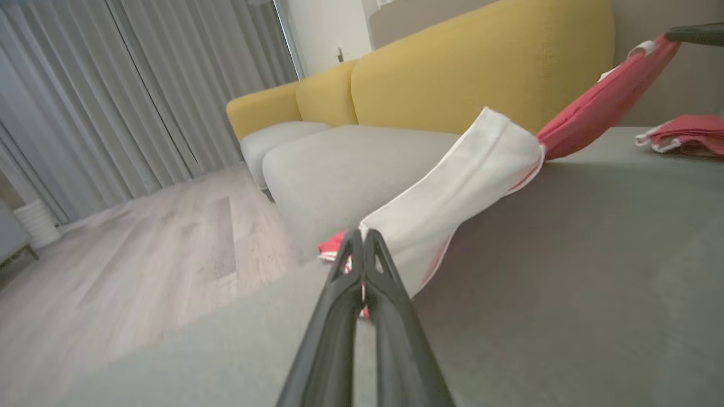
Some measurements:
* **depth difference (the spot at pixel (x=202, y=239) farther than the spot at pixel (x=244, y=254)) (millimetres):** 256
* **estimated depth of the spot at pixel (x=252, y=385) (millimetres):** 221
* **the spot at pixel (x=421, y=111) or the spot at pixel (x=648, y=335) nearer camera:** spot at pixel (x=648, y=335)
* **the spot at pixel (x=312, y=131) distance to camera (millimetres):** 1640
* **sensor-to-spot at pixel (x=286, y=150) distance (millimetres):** 1190
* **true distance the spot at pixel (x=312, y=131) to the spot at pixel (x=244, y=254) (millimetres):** 828
